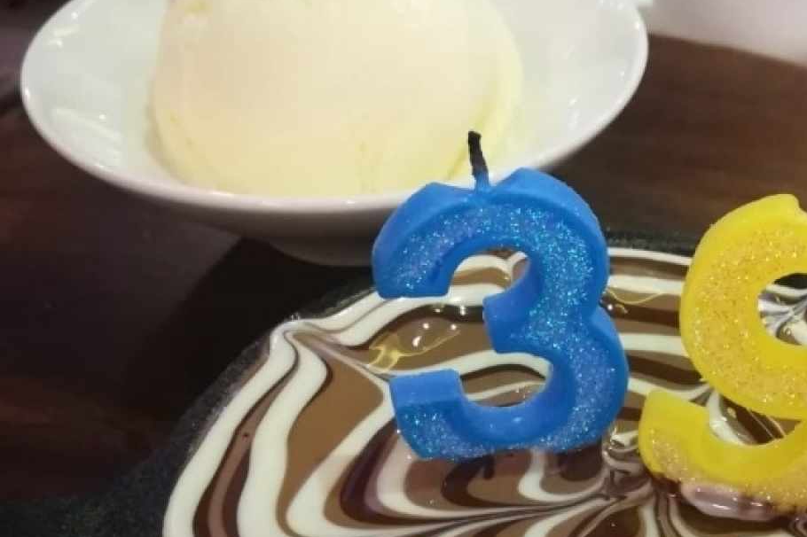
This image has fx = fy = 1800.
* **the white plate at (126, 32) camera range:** 43.8cm
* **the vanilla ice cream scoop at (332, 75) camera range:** 39.2cm
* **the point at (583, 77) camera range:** 43.0cm
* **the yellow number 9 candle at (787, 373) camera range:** 30.1cm
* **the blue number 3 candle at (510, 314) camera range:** 30.8cm
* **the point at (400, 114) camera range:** 39.6cm
